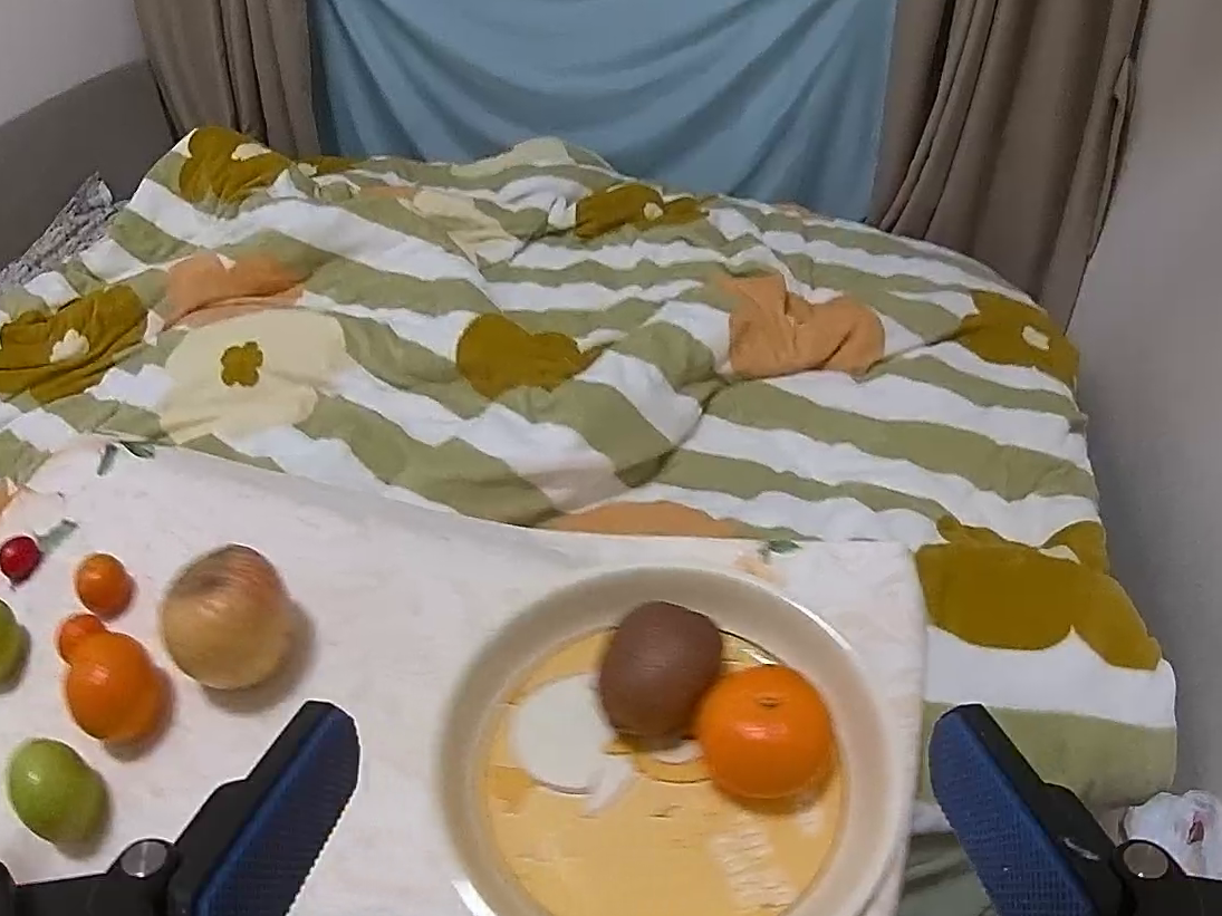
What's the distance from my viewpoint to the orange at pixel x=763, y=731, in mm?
258 mm
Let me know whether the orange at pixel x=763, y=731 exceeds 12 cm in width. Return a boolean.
false
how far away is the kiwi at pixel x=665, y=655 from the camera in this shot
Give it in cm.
28.6 cm
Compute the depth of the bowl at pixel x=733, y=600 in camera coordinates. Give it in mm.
329 mm
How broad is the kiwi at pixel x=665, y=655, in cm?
4.5 cm
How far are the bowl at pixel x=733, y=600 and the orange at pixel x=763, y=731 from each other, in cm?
8.3 cm
